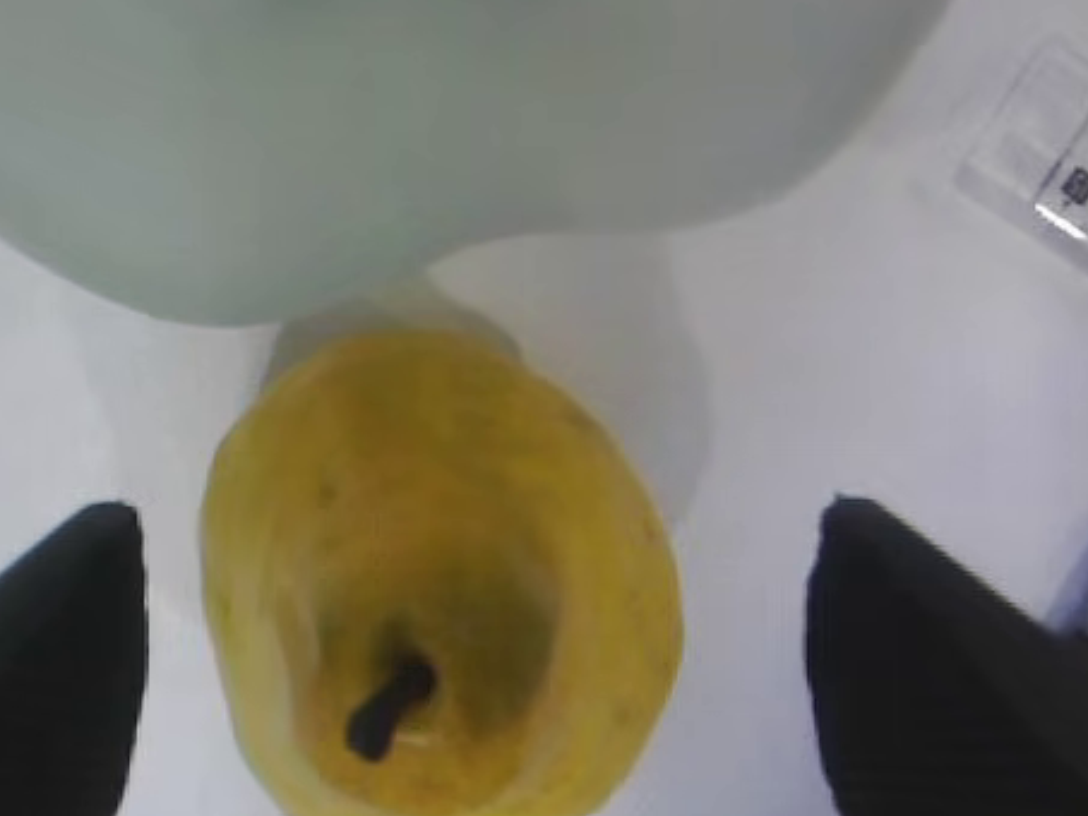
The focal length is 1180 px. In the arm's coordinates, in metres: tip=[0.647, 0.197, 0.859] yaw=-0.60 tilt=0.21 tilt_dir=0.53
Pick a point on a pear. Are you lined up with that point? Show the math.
Pear: pixel (438, 627)
Spot straight below the gripper: (463, 521)
Gap right in the picture ~ -0.004 m
Gap up in the picture ~ -0.008 m
Picture right, in the arm's axes = (cos(yaw), sin(yaw)) = (cos(-0.60), sin(-0.60)) = (0.825, -0.565)
Picture up, in the arm's axes = (-sin(yaw), cos(yaw)) = (0.565, 0.825)
Move = gap right * picture right + gap up * picture up = -0.004 * (0.825, -0.565) + (-0.008) * (0.565, 0.825) = (-0.008, -0.004) m
Target = tip + move = (0.647, 0.197) + (-0.008, -0.004) = (0.639, 0.193) m
Length of the move = sqrt((-0.008)**2 + (-0.004)**2) = 0.009 m
Lined up (within 0.02 m)? 0.009 < 0.02, so yes
